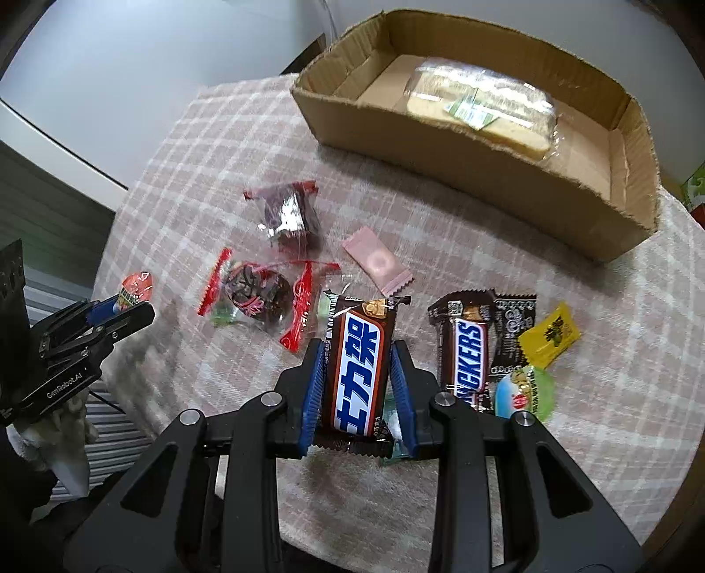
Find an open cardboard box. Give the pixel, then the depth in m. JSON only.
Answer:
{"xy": [441, 146], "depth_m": 0.134}

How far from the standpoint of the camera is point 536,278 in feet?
0.483

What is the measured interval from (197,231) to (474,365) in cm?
25.0

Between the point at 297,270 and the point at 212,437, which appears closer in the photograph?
the point at 212,437

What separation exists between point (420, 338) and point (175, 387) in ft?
0.679

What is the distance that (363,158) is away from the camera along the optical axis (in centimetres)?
19.9

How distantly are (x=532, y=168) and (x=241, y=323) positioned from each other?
208 millimetres

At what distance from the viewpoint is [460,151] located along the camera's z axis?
129 mm

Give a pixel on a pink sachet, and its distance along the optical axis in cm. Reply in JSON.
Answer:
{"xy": [379, 265], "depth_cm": 17.0}

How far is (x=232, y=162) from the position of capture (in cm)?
23.8

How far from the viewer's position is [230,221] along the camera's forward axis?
0.711 ft

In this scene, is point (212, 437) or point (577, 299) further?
point (577, 299)

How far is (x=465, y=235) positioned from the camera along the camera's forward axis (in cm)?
16.6

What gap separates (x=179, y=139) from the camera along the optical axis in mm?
290

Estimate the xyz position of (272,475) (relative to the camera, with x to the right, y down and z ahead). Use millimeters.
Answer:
(-19, 47, 50)

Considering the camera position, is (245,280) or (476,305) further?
(245,280)

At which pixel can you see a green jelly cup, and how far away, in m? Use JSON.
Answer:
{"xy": [525, 392], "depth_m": 0.117}

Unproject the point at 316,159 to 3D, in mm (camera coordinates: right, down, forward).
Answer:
(-31, -99, 211)

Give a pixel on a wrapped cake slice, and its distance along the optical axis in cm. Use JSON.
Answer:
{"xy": [480, 110], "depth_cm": 14.2}

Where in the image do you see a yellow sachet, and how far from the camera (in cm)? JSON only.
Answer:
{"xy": [549, 335], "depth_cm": 12.6}

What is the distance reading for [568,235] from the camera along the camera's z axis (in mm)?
134

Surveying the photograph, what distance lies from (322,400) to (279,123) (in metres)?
0.254
